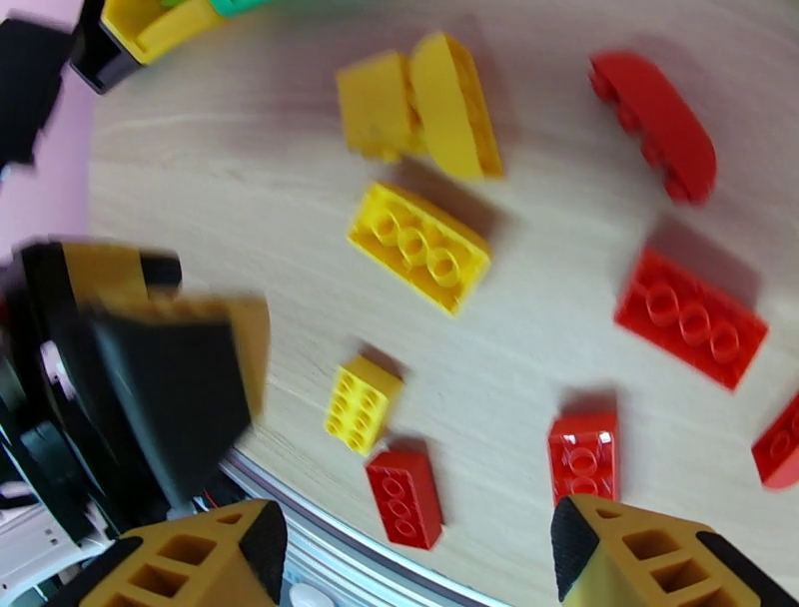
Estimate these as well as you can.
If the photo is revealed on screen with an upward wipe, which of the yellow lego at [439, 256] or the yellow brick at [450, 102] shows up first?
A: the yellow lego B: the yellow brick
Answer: A
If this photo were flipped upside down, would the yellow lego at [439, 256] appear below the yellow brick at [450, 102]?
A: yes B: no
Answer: B
